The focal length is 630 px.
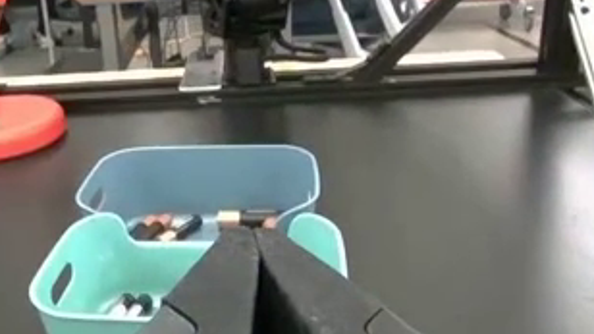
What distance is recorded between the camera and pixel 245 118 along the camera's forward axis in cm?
69.8

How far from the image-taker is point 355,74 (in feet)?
2.57

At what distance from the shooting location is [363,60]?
2.625 ft

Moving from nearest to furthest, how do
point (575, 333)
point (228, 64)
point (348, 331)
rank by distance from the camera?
point (348, 331) < point (575, 333) < point (228, 64)

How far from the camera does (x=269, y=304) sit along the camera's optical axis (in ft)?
0.29

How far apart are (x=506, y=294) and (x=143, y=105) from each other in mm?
495

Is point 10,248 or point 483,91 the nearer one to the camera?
point 10,248

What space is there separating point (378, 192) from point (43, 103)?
40.1cm

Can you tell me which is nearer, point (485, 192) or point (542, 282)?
point (542, 282)

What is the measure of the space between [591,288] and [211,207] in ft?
0.82

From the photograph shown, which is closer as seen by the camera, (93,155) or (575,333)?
(575,333)

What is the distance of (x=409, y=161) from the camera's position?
0.58m

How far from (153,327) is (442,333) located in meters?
0.32

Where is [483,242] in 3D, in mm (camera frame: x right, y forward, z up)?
(125, 456, -51)

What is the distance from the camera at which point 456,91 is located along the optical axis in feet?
2.52

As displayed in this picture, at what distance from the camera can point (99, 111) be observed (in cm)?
73.4

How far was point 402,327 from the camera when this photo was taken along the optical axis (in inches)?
2.87

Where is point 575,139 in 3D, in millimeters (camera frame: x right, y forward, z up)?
(254, 627, 26)

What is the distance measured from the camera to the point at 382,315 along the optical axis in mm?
75

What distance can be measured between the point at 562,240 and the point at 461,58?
443mm

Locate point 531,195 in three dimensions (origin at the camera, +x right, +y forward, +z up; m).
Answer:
(0.179, 0.522, -0.022)

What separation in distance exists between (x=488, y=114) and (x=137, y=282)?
1.502ft

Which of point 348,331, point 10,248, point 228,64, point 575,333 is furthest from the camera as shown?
point 228,64
